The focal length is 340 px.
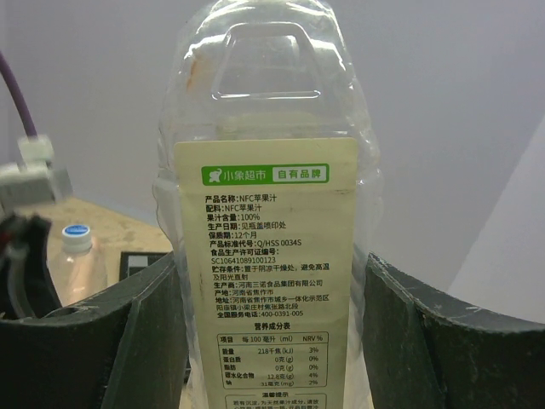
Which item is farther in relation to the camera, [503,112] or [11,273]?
[503,112]

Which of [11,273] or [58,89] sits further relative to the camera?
[58,89]

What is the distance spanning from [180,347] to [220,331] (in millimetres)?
13

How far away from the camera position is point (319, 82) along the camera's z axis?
9.8cm

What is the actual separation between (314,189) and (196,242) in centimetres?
3.8

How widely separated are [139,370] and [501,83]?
0.755 meters

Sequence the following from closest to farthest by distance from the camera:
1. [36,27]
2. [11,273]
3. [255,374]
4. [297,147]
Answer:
1. [297,147]
2. [255,374]
3. [11,273]
4. [36,27]

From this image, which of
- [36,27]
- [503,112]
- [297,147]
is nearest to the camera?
[297,147]

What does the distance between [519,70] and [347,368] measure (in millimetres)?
712

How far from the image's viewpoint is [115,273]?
653mm

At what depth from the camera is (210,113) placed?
9.4 centimetres

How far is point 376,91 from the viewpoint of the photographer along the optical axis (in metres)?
0.673

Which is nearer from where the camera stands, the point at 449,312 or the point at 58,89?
the point at 449,312

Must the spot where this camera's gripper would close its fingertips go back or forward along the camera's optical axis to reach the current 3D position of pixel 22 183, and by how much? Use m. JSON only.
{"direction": "forward", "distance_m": 0.081}

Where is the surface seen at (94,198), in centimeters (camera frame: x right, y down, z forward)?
(-49.5, -2.9, 88.8)

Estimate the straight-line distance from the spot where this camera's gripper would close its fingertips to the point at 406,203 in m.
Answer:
0.646

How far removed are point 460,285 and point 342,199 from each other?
0.758 m

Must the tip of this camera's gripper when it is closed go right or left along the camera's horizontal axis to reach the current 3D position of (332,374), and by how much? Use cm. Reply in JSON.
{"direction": "right", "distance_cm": 2.0}

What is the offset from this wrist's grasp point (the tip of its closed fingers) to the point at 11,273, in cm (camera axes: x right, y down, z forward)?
(-19.3, 2.8, 9.1)

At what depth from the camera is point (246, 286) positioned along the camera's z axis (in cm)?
10.3

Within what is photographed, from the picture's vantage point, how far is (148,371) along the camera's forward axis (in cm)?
8.0

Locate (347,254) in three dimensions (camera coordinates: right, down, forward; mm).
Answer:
(20, 13, 101)

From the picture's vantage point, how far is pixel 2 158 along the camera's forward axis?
0.906 metres

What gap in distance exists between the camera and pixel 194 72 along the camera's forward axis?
3.74 inches

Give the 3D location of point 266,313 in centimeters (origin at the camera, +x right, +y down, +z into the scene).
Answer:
(-0.4, 3.3, 10.6)

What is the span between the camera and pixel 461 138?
26.21 inches

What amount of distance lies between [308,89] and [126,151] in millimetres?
844
